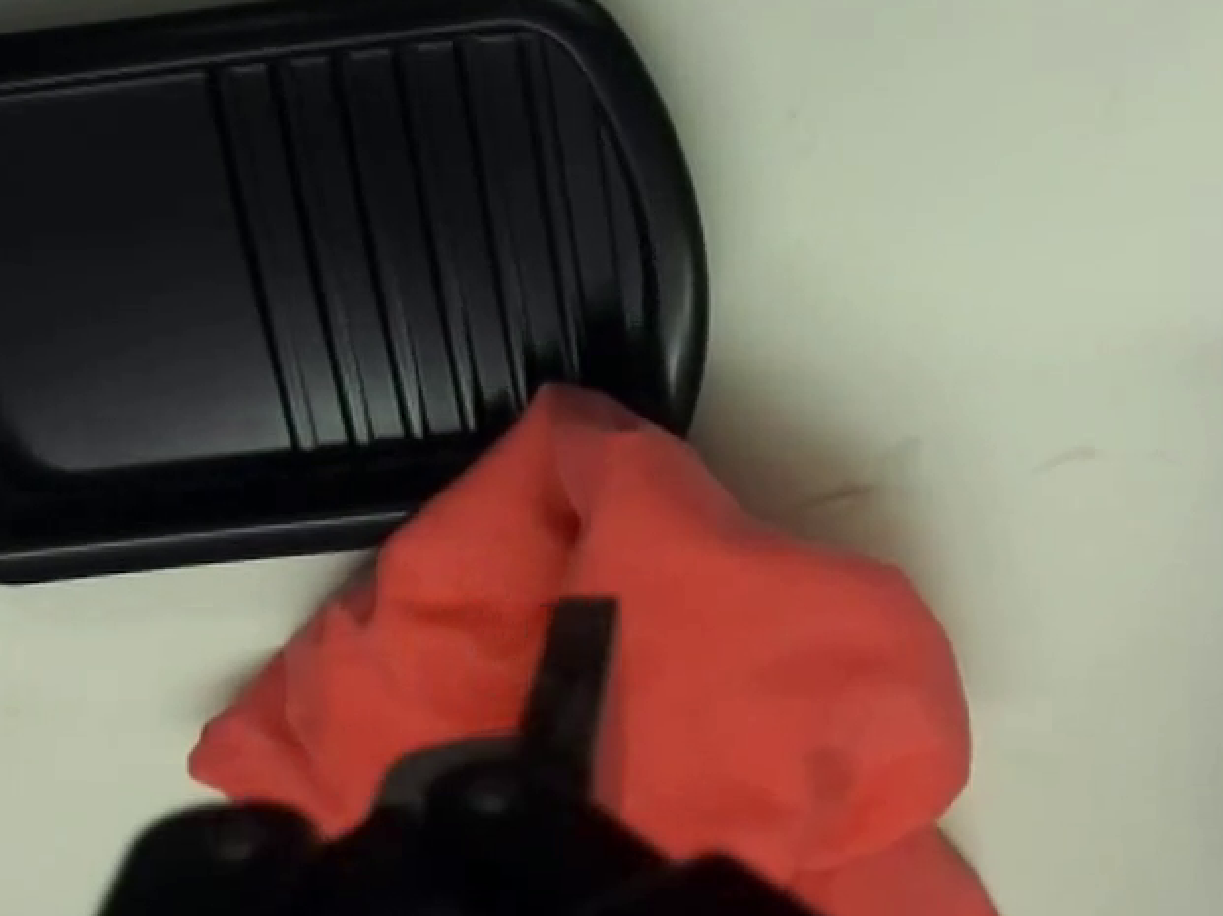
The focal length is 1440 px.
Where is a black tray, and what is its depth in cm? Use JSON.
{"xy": [205, 255], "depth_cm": 42.1}
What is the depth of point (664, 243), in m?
0.391
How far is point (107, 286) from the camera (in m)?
0.426
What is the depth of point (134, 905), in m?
0.101
